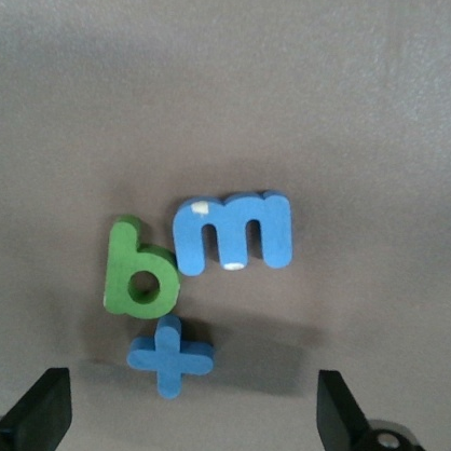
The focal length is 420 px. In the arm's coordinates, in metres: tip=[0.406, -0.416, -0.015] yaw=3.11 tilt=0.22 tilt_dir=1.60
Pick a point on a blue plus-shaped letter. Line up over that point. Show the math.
Blue plus-shaped letter: at (171, 356)
Spot straight below the gripper: (194, 393)
Error right in the picture ≈ -0.006 m
Error up in the picture ≈ 0.026 m
Picture right, in the arm's axes = (cos(yaw), sin(yaw)) = (cos(3.11), sin(3.11)) = (-1.000, 0.032)
Picture up, in the arm's axes = (-sin(yaw), cos(yaw)) = (-0.032, -1.000)
Move = error right · picture right + error up · picture up = -0.006 · (-1.000, 0.032) + 0.026 · (-0.032, -1.000) = (0.005, -0.026) m
Goal = tip + move = (0.406, -0.416) + (0.005, -0.026) = (0.411, -0.442) m
Distance to move = √(0.005² + (-0.026)²) = 0.026 m
Already lined up (within 0.02 m)? 0.026 ≥ 0.02, so no
